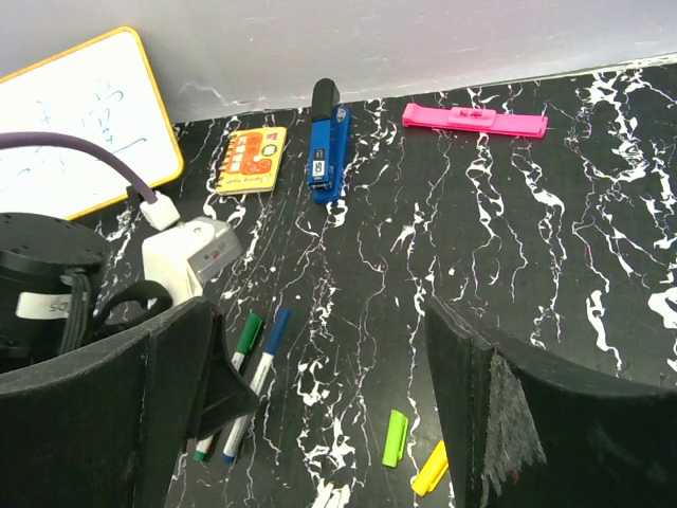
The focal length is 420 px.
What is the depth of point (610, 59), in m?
0.471
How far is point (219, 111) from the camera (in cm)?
62.5
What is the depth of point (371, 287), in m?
0.412
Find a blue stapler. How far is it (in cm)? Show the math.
Pixel: (330, 116)
Opposite edges: (327, 202), (331, 81)
Span in pixels = sqrt((331 - 327)^2 + (202 - 81)^2) = 121 px
Physical span: about 14.8 cm
Distance = focal length * physical span / span in pixels = 420 * 14.8 / 121 = 51.4 cm
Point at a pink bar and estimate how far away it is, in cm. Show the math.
Pixel: (459, 119)
Opposite edges: (403, 114), (546, 126)
Span in pixels = sqrt((546 - 403)^2 + (126 - 114)^2) = 144 px
Physical span: about 15.7 cm
Distance = focal length * physical span / span in pixels = 420 * 15.7 / 144 = 45.8 cm
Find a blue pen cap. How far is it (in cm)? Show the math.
Pixel: (282, 314)
Opposite edges: (268, 352), (286, 309)
Span in pixels = sqrt((286 - 268)^2 + (352 - 309)^2) = 47 px
Physical span: about 4.3 cm
Distance = focal length * physical span / span in pixels = 420 * 4.3 / 47 = 38.4 cm
